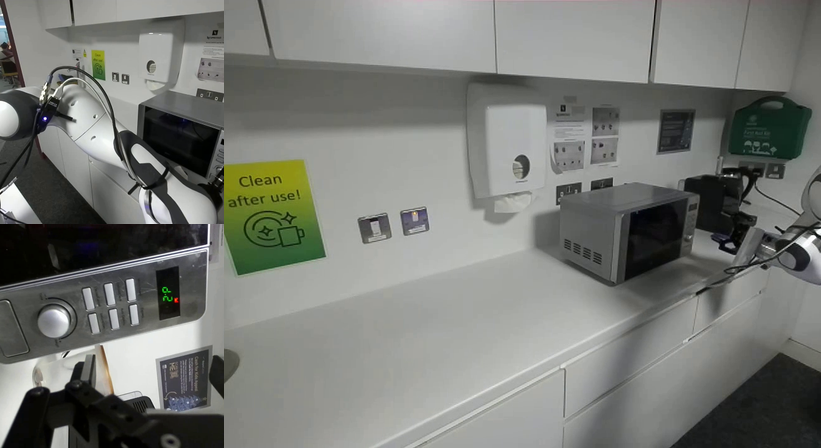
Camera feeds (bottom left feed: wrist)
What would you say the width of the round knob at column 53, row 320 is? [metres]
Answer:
roughly 0.031m
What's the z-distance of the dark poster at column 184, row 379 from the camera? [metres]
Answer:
roughly 0.954m
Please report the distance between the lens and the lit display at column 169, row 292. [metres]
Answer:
roughly 0.238m
